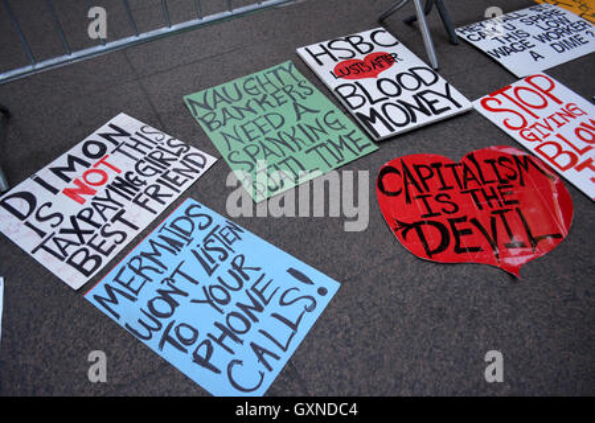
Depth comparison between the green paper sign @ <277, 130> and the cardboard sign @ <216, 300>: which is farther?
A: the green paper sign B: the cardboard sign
A
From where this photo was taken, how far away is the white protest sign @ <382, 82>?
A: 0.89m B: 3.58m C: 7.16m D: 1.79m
D
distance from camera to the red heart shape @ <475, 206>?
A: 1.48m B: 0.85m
A
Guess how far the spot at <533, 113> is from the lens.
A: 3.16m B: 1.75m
B
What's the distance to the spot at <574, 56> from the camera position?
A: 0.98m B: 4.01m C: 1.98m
C
